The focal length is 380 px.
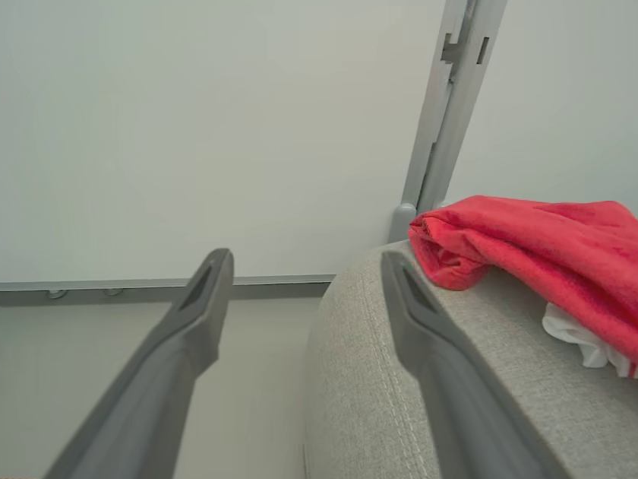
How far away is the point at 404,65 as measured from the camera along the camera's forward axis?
1.707ft

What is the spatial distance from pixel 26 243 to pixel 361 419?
62.5cm

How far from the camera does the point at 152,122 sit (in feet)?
1.671

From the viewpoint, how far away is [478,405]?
66mm

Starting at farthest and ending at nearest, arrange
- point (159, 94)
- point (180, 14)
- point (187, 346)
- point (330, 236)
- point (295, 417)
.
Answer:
point (330, 236) > point (295, 417) > point (159, 94) > point (180, 14) > point (187, 346)

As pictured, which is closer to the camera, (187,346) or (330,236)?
(187,346)

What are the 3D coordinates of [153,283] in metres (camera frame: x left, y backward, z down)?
(0.306, -0.674, 0.083)

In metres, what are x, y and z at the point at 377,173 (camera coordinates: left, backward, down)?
(-0.094, -0.611, -0.106)

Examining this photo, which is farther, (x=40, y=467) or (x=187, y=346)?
(x=40, y=467)

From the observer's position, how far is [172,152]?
0.538 m

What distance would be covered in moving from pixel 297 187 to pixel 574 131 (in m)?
0.448

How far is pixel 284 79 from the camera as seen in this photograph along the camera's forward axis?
19.90 inches

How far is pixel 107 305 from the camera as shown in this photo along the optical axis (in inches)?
27.94

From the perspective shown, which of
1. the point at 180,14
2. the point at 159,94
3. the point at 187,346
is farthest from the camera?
the point at 159,94

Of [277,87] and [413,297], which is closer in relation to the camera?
[413,297]

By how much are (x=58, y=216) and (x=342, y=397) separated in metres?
0.543

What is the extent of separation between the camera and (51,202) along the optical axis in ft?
1.817

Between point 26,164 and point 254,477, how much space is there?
551 millimetres

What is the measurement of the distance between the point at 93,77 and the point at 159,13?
0.408ft

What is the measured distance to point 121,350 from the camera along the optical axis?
0.631 meters

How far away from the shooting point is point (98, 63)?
1.493 ft

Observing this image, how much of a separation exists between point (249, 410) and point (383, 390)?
0.375 m

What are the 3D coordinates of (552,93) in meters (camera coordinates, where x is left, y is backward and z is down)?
(-0.347, -0.566, -0.218)
